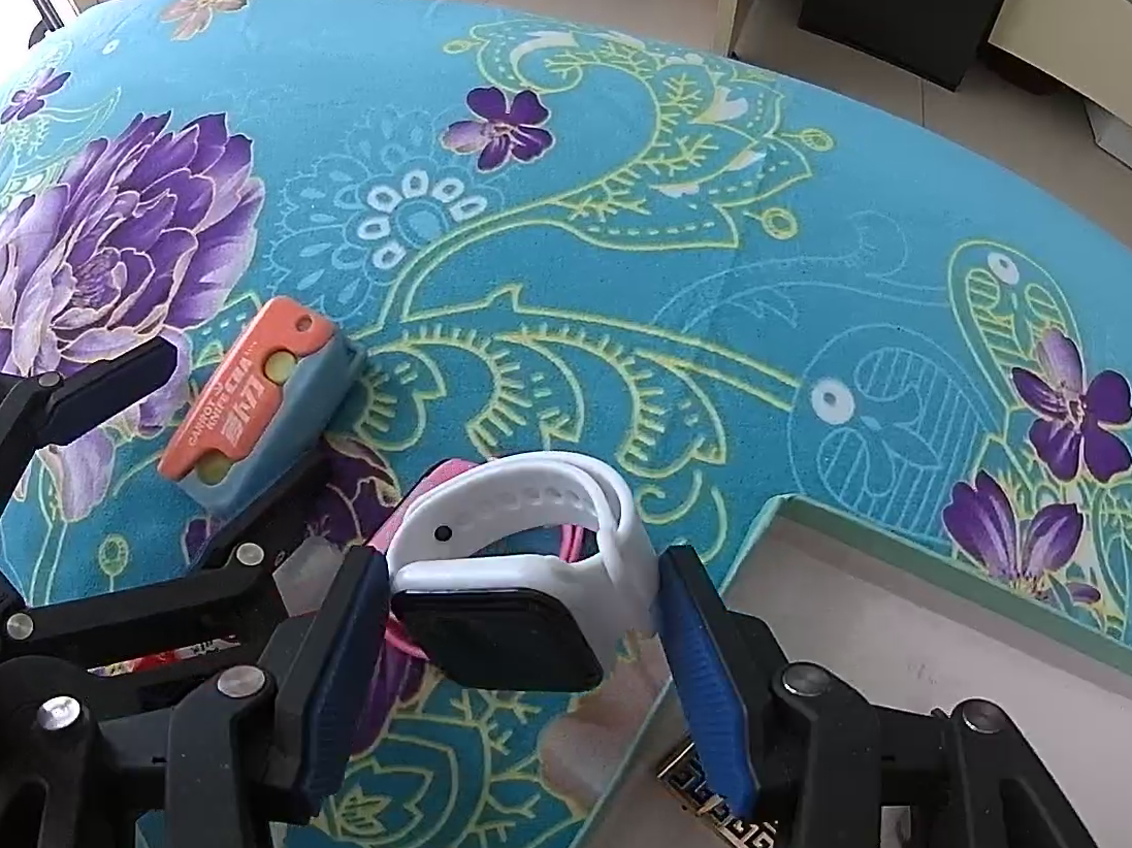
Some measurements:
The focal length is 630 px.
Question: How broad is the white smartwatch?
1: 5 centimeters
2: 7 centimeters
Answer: 1

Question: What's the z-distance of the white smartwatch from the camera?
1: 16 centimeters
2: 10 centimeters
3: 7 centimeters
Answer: 2

